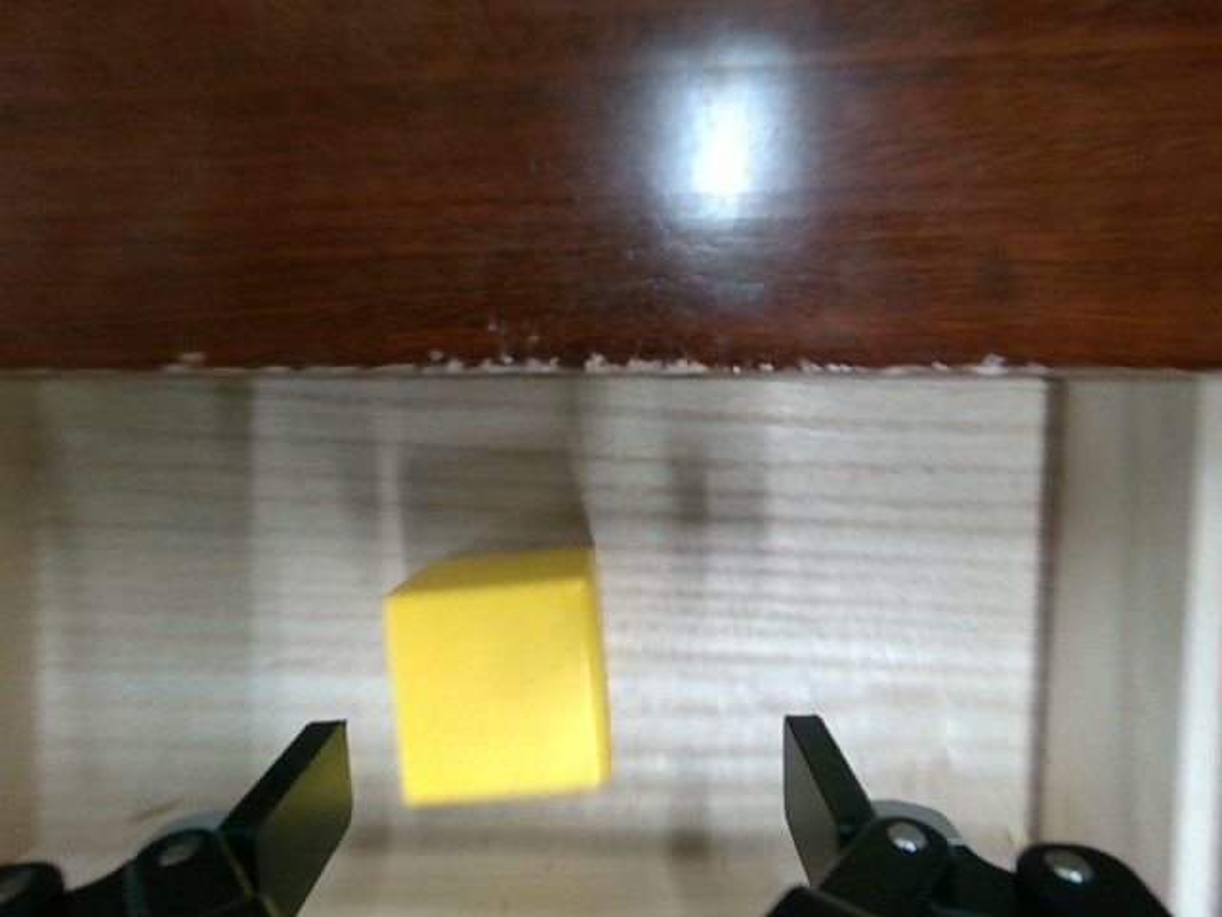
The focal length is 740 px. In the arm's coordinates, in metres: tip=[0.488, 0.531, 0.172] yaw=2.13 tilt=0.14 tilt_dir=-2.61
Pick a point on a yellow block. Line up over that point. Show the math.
Yellow block: at (497, 673)
Spot straight below the gripper: (567, 730)
Error right in the image ≈ -0.014 m
Error up in the image ≈ 0.015 m
Image right, in the arm's axes = (cos(yaw), sin(yaw)) = (cos(2.13), sin(2.13)) = (-0.531, 0.848)
Image up, in the arm's axes = (-sin(yaw), cos(yaw)) = (-0.848, -0.531)
Move = error right × image right + error up × image up = -0.014 × (-0.531, 0.848) + 0.015 × (-0.848, -0.531) = (-0.005, -0.020) m
Goal = tip + move = (0.488, 0.531) + (-0.005, -0.020) = (0.483, 0.511) m
Length of the move = √((-0.005)² + (-0.020)²) = 0.021 m
Lined up before moving (within 0.02 m)? 0.021 ≥ 0.02, so no
